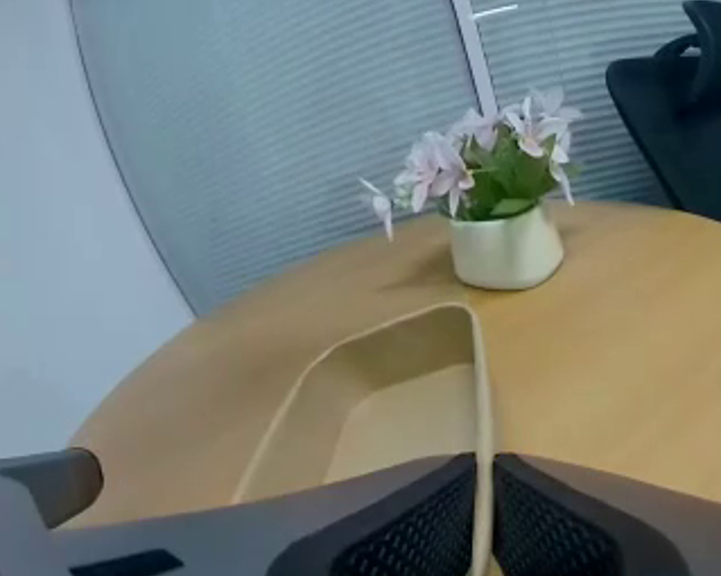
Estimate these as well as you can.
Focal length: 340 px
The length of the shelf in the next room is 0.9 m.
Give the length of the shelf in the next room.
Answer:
The shelf in the next room is 0.9 m long.
Tell which is farther away: the surface at (505,256) or the container at (369,419).
Answer:
The surface at (505,256)
For the surface at (374,25) and the flower pot at (505,242), whose distance to the camera is larger?
Answer:
The surface at (374,25)
Give me the depth of the surface at (426,68). In cm, please. Roughly is fine. Say it as you would aloud.
Answer:
Sixty-two centimetres
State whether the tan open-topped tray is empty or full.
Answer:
Empty
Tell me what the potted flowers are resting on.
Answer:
The potted flowers are on the wooden table.
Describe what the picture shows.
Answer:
A gripper holds the rim of a tan tray on a round wooden table, with a white pot of pale pink flowers behind it and a black chair off to the side.
